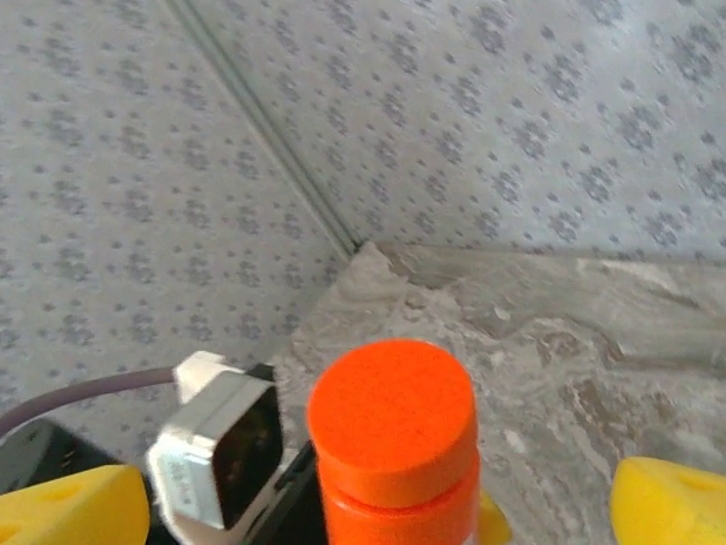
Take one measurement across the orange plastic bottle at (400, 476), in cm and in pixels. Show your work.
True size ≈ 4.7 cm
Edges: (319, 476), (477, 476)
Size in the image = 477 - 319 = 158 px
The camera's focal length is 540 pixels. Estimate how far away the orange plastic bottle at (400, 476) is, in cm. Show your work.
Distance = focal length * true size / size in the image = 540 * 4.7 / 158 = 16.1 cm
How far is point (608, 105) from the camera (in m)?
0.52
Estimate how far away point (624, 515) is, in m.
0.09
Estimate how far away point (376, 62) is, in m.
0.65
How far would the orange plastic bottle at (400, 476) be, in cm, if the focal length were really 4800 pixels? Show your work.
Distance = focal length * true size / size in the image = 4800 * 4.7 / 158 = 142.8 cm
